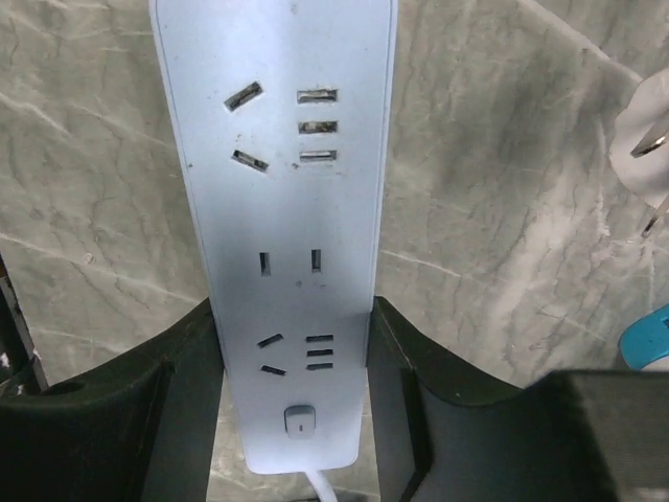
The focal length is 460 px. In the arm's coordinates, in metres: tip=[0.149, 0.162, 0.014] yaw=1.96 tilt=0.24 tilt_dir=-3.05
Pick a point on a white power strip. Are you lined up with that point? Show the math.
White power strip: pixel (277, 67)
Spot straight below the gripper: (300, 305)
Offset right in the image ≈ -0.002 m
Offset up in the image ≈ 0.081 m
Image right, in the arm's axes = (cos(yaw), sin(yaw)) = (cos(1.96), sin(1.96)) = (-0.379, 0.925)
Image up, in the arm's axes = (-sin(yaw), cos(yaw)) = (-0.925, -0.379)
Move = offset right × image right + offset up × image up = -0.002 × (-0.379, 0.925) + 0.081 × (-0.925, -0.379) = (-0.074, -0.033) m
Goal = tip + move = (0.149, 0.162) + (-0.074, -0.033) = (0.075, 0.129) m
Length of the move = √((-0.074)² + (-0.033)²) = 0.081 m
Lined up (within 0.02 m)? 0.081 ≥ 0.02, so no
